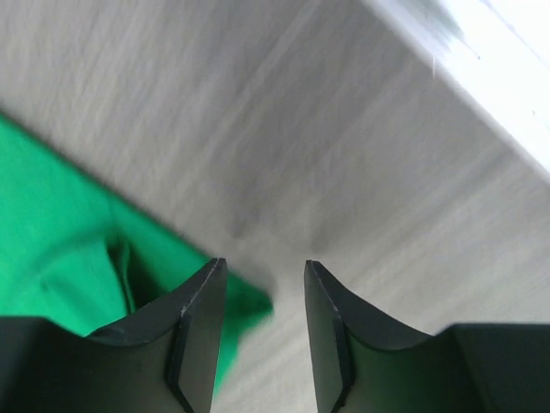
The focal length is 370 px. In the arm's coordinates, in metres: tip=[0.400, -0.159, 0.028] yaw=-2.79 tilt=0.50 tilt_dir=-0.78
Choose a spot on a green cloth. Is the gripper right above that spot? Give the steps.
Green cloth: pixel (65, 253)
Where the gripper would land: (270, 253)
Gap right in the picture ≈ -0.105 m
Gap up in the picture ≈ -0.011 m
Picture right, in the arm's axes = (cos(yaw), sin(yaw)) = (cos(-2.79), sin(-2.79)) = (-0.939, -0.344)
Picture up, in the arm's axes = (-sin(yaw), cos(yaw)) = (0.344, -0.939)
Move = gap right × picture right + gap up × picture up = -0.105 × (-0.939, -0.344) + (-0.011) × (0.344, -0.939) = (0.095, 0.046) m
New position = tip + move = (0.400, -0.159) + (0.095, 0.046) = (0.495, -0.113) m
Length of the move = √(0.095² + 0.046²) = 0.106 m
Lined up (within 0.02 m)? 0.106 ≥ 0.02, so no
